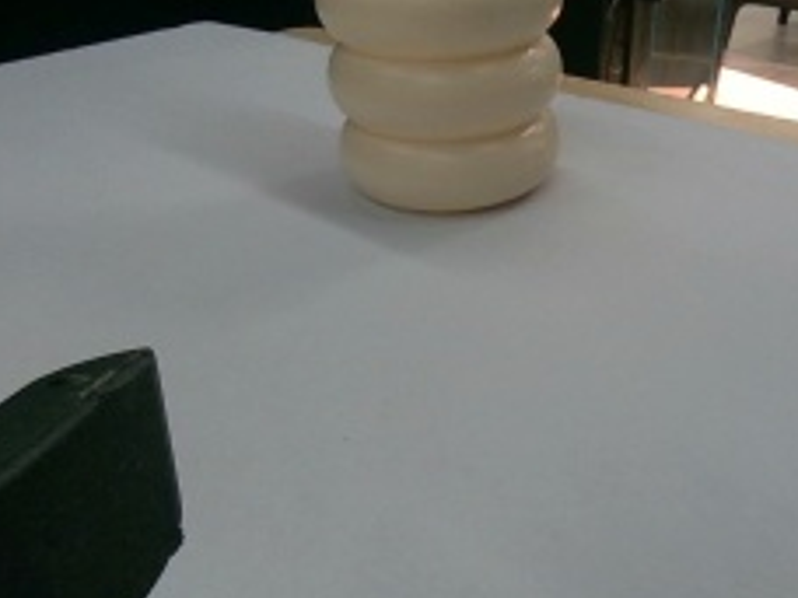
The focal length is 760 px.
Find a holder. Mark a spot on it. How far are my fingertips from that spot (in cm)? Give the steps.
Where the fingertips would meet: at (555, 432), depth ≈ 11.2 cm
Holder: at (449, 89), depth ≈ 30.4 cm
Ahead = object depth − fingertip depth = 30.4 − 11.2 = 19.2 cm
Right of the fingertips ≈ -2.7 cm
Down from the fingertips ≈ -12.6 cm
Straight-line distance = √(ahead² + right² + down²) = √(19.2² + (-2.7)² + (-12.6)²) = 23.1 cm
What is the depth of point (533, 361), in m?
0.246
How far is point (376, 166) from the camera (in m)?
0.330
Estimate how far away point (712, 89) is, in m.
2.143
